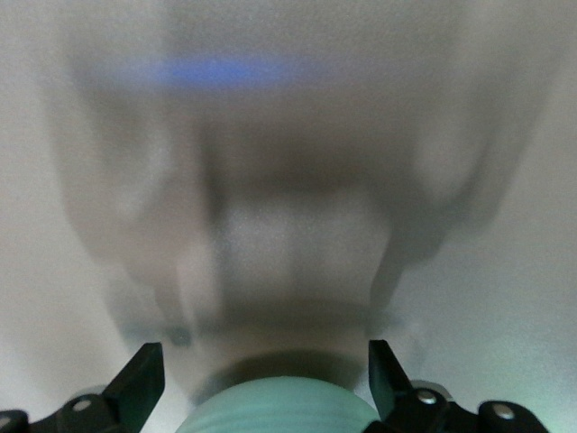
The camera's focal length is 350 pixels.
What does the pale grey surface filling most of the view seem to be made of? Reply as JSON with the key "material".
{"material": "metal"}

I want to know how far the point at (284, 408) is from the camera. Measure in cm. A rough figure will do. Format: JSON
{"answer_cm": 14}

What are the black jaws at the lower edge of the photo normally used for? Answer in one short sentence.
They are used to grip and hold objects.

Where along the depth axis is the spot at pixel (416, 42), counting from the camera, in cm? A rough figure will do. Format: JSON
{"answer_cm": 10}

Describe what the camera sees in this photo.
Most of the view is a pale grey, slightly shiny surface with blurry dark shadows or reflections and a soft blue streak near the top. At the bottom, a rounded pale green object sits between two black gripper fingers.

